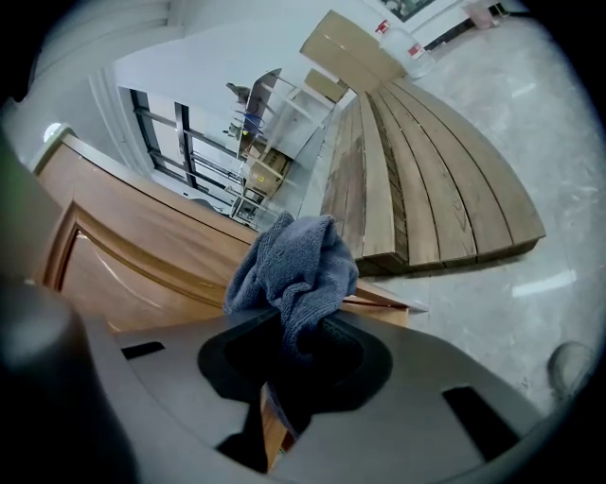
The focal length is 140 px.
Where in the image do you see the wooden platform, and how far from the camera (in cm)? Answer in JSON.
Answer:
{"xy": [420, 156], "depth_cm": 38.8}

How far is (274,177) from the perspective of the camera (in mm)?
1911

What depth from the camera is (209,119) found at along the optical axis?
1992mm

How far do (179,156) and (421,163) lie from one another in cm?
498.4

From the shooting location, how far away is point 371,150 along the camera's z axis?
0.501 metres

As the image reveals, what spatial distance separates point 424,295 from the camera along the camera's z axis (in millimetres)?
319

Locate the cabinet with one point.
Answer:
(124, 250)

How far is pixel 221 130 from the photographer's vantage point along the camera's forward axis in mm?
2228

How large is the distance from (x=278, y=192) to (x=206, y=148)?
2.653m

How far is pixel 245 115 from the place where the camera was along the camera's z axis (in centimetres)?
109.7

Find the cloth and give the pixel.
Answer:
[299,267]

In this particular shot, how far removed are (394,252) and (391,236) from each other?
0.125ft

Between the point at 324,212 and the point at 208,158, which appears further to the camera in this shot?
the point at 208,158

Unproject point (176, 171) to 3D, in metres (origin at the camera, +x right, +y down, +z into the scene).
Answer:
(-4.138, -2.210, 3.589)

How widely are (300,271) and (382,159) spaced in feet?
1.771

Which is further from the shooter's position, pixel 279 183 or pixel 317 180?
pixel 279 183

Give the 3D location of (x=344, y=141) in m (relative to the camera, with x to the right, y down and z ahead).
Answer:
(0.279, -0.625, 0.798)

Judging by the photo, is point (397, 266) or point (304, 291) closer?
point (304, 291)

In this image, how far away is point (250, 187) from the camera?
2150 mm

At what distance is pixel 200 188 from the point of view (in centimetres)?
424.9
